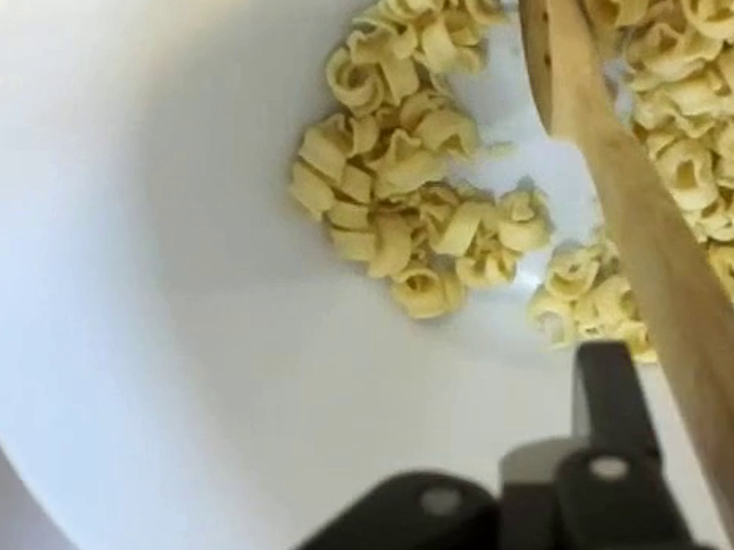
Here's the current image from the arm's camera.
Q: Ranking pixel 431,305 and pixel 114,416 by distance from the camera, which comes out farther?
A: Pixel 431,305.
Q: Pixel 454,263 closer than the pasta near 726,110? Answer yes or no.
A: No.
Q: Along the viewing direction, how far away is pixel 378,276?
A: Roughly 42.3 cm.
